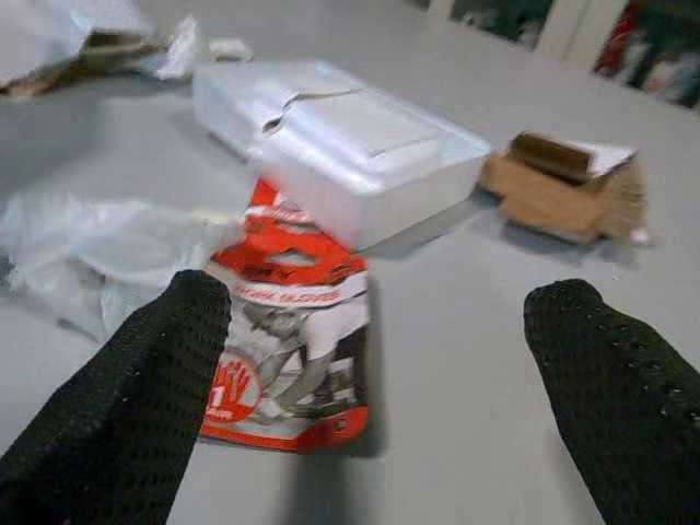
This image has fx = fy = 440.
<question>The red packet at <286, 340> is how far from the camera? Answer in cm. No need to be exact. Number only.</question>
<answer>15</answer>
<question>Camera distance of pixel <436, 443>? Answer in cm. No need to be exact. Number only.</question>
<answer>14</answer>
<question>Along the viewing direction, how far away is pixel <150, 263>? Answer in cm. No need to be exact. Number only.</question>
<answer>15</answer>
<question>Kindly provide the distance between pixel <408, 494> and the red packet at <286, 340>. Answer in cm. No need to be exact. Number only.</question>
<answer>6</answer>
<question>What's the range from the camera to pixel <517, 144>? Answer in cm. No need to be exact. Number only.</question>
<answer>25</answer>
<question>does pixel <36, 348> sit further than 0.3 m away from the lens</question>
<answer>No</answer>
